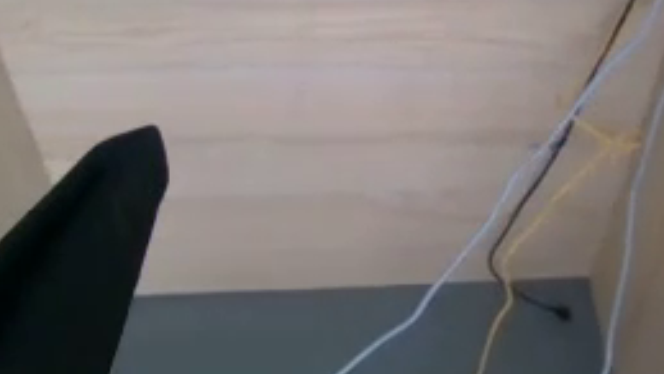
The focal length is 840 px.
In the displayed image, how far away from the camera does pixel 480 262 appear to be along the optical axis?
1.183m

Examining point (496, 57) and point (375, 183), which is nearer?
point (496, 57)

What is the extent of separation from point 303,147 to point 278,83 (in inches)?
4.02

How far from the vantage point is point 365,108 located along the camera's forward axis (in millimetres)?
989

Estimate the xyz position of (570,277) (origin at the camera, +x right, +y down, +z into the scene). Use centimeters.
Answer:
(35.2, 13.4, 121.6)

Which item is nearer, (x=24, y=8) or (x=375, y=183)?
(x=24, y=8)

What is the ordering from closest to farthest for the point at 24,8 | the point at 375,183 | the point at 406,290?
the point at 24,8 < the point at 375,183 < the point at 406,290

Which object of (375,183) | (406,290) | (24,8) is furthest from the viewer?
(406,290)

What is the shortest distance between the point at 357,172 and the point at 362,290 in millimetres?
232

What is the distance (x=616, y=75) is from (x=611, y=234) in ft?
0.872

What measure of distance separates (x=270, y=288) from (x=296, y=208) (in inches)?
6.82

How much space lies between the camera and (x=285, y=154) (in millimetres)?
1042

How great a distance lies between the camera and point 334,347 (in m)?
1.179

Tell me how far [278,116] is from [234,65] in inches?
3.39

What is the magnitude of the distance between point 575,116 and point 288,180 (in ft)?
1.173

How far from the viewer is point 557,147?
1.017 metres

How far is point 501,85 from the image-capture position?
962mm

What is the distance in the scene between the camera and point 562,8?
0.885 meters

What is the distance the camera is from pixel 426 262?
1197 mm

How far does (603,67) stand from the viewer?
923 mm

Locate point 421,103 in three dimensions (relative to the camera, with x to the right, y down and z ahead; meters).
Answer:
(0.108, -0.095, 0.981)

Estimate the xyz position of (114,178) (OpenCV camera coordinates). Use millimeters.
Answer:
(-28, -1, 119)
